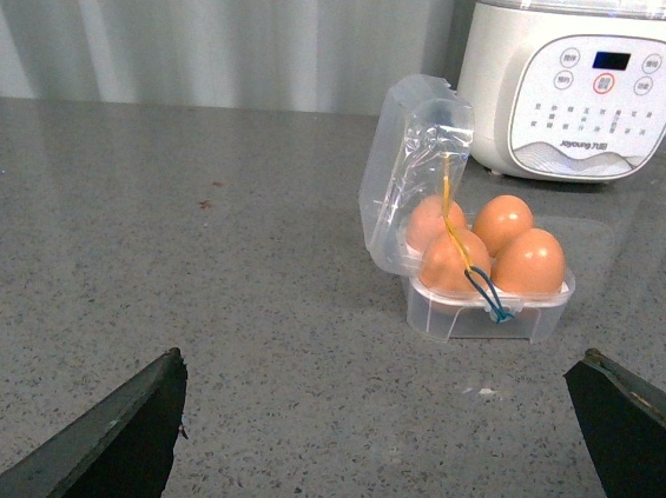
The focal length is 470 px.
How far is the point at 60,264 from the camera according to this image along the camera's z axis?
0.334m

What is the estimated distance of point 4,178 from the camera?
0.467 m

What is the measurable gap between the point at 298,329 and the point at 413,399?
8.1 cm

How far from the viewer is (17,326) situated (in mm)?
273

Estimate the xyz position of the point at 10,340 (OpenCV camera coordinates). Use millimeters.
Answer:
(-182, 52, 262)

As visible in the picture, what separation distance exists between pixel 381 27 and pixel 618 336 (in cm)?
54.3

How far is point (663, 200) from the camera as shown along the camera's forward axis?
49.4 centimetres

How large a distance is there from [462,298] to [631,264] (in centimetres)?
20.4

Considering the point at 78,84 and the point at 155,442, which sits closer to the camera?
the point at 155,442

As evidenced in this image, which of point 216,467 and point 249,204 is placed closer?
point 216,467

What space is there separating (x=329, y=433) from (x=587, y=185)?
441mm

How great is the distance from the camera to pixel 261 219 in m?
0.410

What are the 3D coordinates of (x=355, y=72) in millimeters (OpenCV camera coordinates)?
(33, -261, 704)

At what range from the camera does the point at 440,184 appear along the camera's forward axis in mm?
238

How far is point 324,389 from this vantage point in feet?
0.787

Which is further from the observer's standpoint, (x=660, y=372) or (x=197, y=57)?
(x=197, y=57)

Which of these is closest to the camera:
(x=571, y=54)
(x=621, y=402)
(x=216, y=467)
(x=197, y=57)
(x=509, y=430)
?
(x=621, y=402)

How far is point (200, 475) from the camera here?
19.5 centimetres

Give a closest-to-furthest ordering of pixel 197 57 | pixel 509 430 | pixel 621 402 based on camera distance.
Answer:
pixel 621 402 < pixel 509 430 < pixel 197 57

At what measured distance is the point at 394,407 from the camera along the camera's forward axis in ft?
0.757

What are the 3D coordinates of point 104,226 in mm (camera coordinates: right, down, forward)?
(-188, -18, 387)

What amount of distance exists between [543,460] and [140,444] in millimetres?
192
